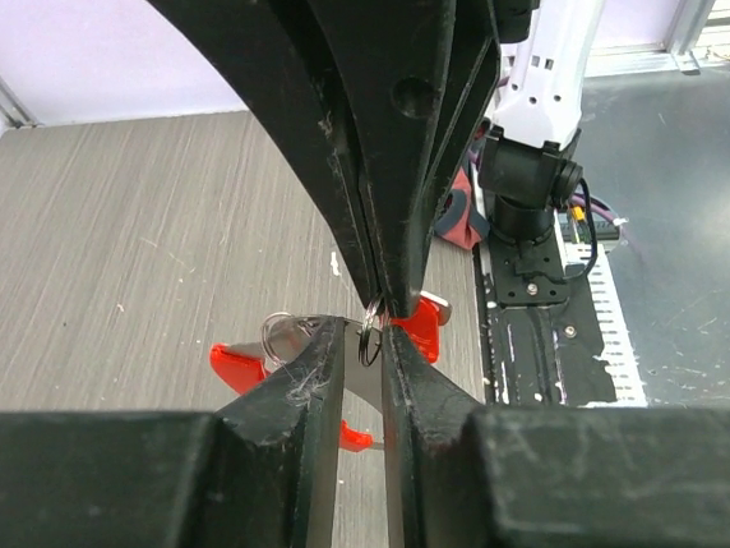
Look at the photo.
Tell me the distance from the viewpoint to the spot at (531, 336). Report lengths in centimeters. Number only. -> 47.8
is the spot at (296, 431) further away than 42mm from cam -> yes
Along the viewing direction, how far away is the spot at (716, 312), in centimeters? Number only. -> 46.7
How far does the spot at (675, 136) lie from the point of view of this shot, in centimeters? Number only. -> 59.6
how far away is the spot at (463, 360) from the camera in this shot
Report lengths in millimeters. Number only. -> 475
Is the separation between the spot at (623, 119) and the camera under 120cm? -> yes
